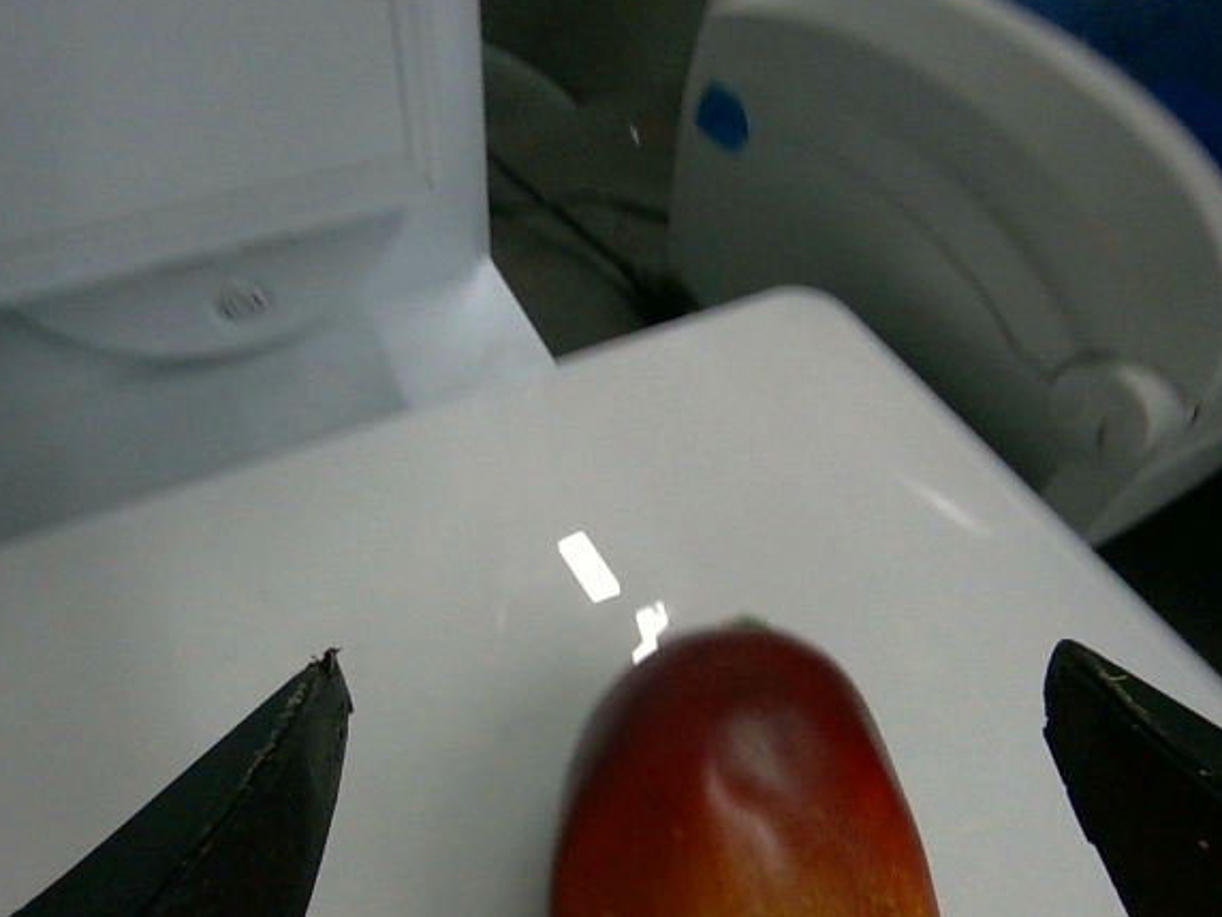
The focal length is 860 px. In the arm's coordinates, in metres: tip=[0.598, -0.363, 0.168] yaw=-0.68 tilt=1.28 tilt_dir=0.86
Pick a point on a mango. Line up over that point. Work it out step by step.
Mango: pixel (750, 832)
Going straight down, the gripper lands at: (654, 822)
Error right in the image: about 0.015 m
Error up in the image: about -0.002 m
Image right, in the arm's axes = (cos(yaw), sin(yaw)) = (cos(-0.68), sin(-0.68)) = (0.778, -0.629)
Image up, in the arm's axes = (-sin(yaw), cos(yaw)) = (0.629, 0.778)
Move = error right * image right + error up * image up = 0.015 * (0.778, -0.629) + (-0.002) * (0.629, 0.778) = (0.010, -0.011) m
Goal = tip + move = (0.598, -0.363) + (0.010, -0.011) = (0.608, -0.374) m
Distance to move = sqrt(0.010^2 + (-0.011)^2) = 0.015 m
Lined up before the move (within 0.02 m)? 0.015 < 0.02, so yes
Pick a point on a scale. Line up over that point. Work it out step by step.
Scale: pixel (449, 556)
Going straight down, the gripper lands at: (654, 822)
Error right in the image: about -0.046 m
Error up in the image: about 0.093 m
Image right, in the arm's axes = (cos(yaw), sin(yaw)) = (cos(-0.68), sin(-0.68)) = (0.778, -0.629)
Image up, in the arm's axes = (-sin(yaw), cos(yaw)) = (0.629, 0.778)
Move = error right * image right + error up * image up = -0.046 * (0.778, -0.629) + 0.093 * (0.629, 0.778) = (0.023, 0.101) m
Goal = tip + move = (0.598, -0.363) + (0.023, 0.101) = (0.621, -0.262) m
Distance to move = sqrt(0.023^2 + 0.101^2) = 0.104 m
Lined up before the move (within 0.02 m)? 0.104 >= 0.02, so no
